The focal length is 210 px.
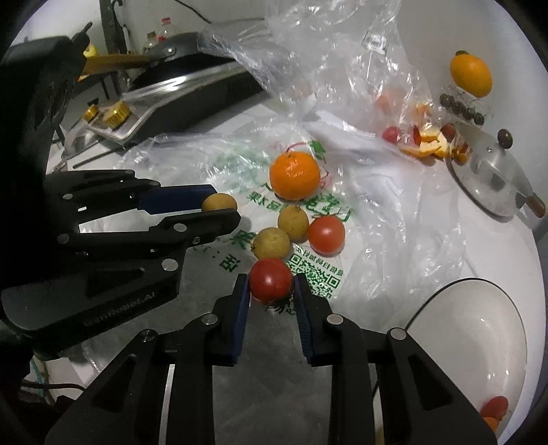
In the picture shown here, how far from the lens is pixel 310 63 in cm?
20.9

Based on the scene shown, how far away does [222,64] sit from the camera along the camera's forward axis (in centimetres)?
27.7

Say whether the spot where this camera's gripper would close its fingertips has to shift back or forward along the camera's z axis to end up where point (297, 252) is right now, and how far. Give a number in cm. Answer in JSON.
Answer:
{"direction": "forward", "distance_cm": 3.1}

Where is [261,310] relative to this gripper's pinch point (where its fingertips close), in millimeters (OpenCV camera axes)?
(-7, 22, 4)

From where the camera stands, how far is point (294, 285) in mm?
114

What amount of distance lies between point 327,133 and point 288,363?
188 millimetres

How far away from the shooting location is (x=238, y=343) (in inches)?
2.89

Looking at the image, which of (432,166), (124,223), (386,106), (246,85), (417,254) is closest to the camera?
(417,254)

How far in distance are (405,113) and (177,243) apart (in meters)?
0.289

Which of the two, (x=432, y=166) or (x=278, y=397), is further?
(x=432, y=166)

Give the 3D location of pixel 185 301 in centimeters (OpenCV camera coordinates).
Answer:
(-6.2, 5.7, 13.8)

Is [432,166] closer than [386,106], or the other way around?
[386,106]

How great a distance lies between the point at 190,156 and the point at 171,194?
0.101 metres

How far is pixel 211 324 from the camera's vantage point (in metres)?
0.075

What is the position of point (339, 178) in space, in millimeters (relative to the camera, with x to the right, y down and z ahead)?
(63, -42, 183)

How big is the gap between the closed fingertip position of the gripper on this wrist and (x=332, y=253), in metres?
0.051

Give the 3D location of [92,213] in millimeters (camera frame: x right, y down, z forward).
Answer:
(-112, -7, 98)

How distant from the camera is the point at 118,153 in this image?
294 millimetres

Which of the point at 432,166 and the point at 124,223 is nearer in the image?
the point at 124,223

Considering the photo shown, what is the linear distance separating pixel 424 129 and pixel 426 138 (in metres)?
0.043

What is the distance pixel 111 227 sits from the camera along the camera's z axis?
6.77 inches

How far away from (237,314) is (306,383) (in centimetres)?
6.9

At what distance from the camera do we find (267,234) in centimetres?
14.6

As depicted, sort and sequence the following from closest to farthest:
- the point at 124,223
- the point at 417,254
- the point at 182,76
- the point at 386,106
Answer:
the point at 417,254 → the point at 124,223 → the point at 386,106 → the point at 182,76

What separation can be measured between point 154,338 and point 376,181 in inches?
8.17

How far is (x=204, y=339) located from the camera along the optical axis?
0.067 metres

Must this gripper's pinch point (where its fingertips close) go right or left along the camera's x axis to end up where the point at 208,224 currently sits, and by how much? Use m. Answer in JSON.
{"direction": "left", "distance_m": 0.036}
